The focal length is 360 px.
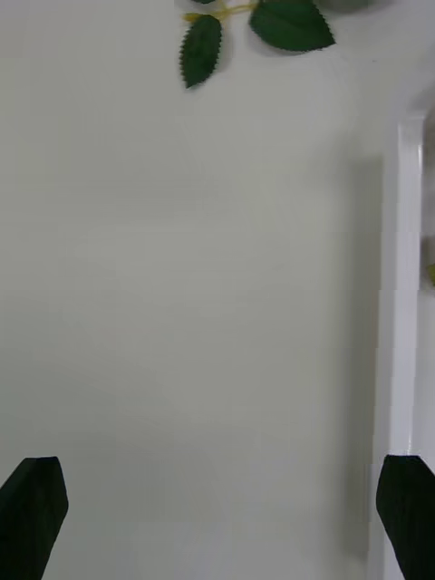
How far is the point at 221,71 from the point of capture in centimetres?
25.2

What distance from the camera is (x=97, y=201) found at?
0.941 feet

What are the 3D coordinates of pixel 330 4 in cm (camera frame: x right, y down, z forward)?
(7.6, -18.5, 22.8)

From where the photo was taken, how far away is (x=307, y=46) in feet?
0.772

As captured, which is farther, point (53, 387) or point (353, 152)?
point (53, 387)

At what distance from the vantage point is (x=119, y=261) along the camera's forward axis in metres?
0.286

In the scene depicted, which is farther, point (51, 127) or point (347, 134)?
point (51, 127)

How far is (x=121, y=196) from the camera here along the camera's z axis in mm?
281

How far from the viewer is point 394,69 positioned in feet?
0.739

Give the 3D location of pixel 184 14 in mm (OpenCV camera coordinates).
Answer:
(-21, -202, 256)

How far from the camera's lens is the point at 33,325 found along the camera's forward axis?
0.313 metres

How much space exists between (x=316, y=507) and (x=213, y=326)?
0.154 metres

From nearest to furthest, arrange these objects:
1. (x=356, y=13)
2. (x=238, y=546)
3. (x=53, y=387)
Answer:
1. (x=356, y=13)
2. (x=238, y=546)
3. (x=53, y=387)

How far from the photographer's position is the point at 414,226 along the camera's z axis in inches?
7.64

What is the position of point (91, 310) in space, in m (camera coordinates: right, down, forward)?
(-0.101, 0.016, 0.297)

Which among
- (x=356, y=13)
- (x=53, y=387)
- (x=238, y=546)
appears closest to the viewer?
(x=356, y=13)

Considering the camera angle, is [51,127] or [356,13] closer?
[356,13]

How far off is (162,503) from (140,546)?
0.049 m

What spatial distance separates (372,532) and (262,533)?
0.264 feet

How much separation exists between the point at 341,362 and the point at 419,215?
11.0 centimetres

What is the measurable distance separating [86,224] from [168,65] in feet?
0.446

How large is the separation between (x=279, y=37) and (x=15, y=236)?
10.24 inches

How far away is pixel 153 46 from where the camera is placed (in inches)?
10.38
